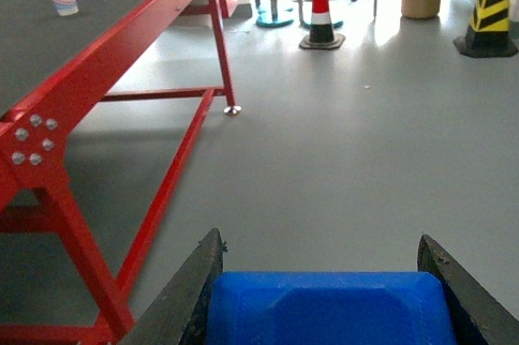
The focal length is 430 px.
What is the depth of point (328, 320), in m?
0.072
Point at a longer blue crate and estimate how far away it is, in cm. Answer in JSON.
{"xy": [291, 333], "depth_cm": 7.2}
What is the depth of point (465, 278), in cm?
8.3
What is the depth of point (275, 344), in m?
0.072
